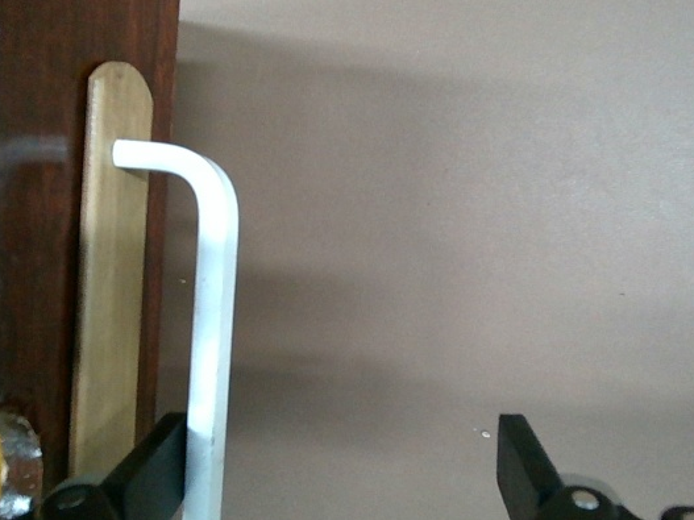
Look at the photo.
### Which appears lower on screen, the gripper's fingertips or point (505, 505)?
Point (505, 505).

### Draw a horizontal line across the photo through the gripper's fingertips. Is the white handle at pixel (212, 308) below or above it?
Above.

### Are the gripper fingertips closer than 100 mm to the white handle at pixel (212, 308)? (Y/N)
Y.

